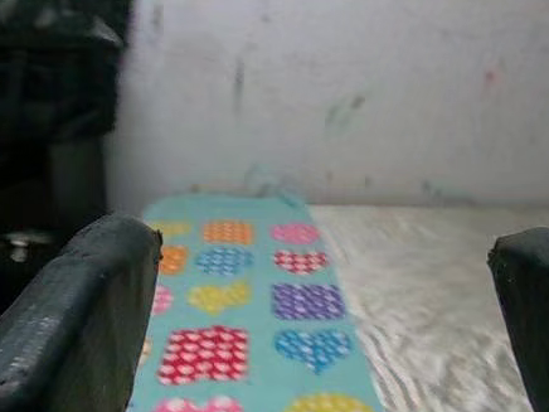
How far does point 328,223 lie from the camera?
135.7 cm

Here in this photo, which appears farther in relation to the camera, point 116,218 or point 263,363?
point 263,363

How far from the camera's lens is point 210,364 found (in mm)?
762

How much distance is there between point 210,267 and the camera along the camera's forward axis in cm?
107.0

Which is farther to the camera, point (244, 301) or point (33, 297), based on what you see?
point (244, 301)

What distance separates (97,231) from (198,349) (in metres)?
0.752

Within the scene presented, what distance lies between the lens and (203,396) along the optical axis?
2.289ft

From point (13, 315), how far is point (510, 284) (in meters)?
0.083

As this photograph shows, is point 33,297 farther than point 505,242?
No

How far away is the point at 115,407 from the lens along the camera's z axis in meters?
0.078

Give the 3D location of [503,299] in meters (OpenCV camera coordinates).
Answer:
(0.045, 0.019, 0.101)

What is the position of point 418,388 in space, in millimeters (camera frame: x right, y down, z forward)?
(207, 261, 727)

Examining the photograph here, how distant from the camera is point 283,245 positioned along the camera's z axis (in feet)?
3.929

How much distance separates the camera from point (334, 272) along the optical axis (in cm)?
107.5

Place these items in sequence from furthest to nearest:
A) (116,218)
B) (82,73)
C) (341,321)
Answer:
(82,73) → (341,321) → (116,218)

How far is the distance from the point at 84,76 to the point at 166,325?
572mm

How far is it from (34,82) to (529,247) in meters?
1.122

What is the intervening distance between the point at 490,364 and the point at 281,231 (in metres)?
0.617

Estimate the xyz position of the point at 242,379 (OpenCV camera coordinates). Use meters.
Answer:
(-0.045, 0.248, 0.732)

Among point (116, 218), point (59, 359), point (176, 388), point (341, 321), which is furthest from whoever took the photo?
point (341, 321)

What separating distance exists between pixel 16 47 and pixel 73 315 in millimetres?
1129

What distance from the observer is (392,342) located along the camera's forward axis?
0.839m

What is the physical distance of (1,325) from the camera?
0.064 meters
